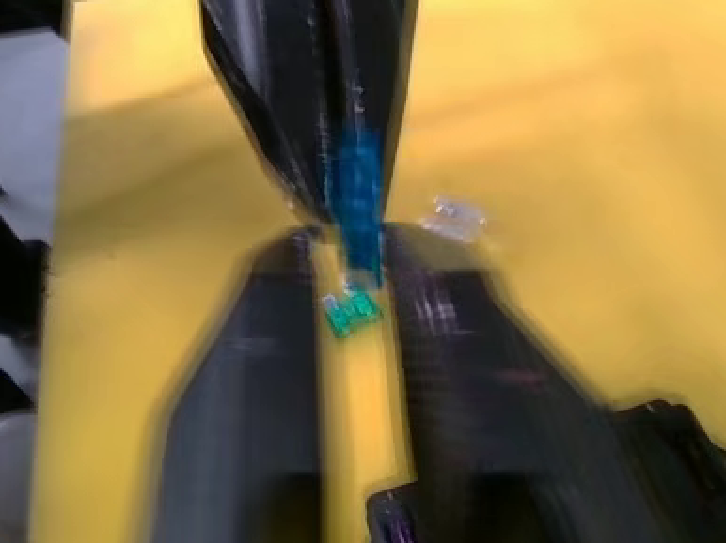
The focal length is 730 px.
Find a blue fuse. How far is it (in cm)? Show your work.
Location: (360, 155)
Edges: (356, 130), (356, 286)
Size in pixels = 286 - 130 = 156 px
Actual size: about 2.0 cm
Distance = focal length * actual size / size in pixels = 730 * 2.0 / 156 = 9.4 cm
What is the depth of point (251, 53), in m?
0.10
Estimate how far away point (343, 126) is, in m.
0.10
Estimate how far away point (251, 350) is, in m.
0.07
